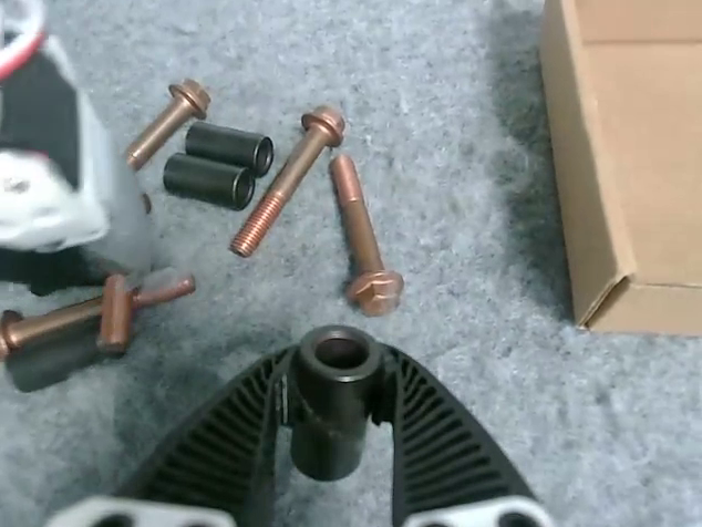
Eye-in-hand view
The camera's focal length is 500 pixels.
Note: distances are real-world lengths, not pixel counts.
Prompt: Kindly provide the distance between point [204, 422] and point [417, 487]. A rough figure will do.
Response: approx 4 centimeters

Prompt: Find the distance between point [434, 364] and point [343, 74]. A rough figure will do.
Response: I'd say 15 centimeters.

Prompt: For this image, determine the depth of point [343, 74]. A rough figure will do.
Response: Its depth is about 24 centimeters.

Prompt: In terms of depth, which comes first from the camera: point [204, 422] or point [58, 318]?
Response: It's point [204, 422].

Prompt: Give me the range from the camera to point [184, 382]. A rough figure will do.
Response: Estimated at 18 centimeters.

Prompt: Need depth of point [417, 487] from the camera. A rough figure will do.
Response: 8 centimeters.

Prompt: At what distance from the camera does point [441, 386] appear? A rough figure will do.
Response: About 11 centimeters from the camera.

Prompt: Estimate how far point [441, 386] lies from point [58, 318] in the physical scene. A rough figure will do.
Response: roughly 15 centimeters

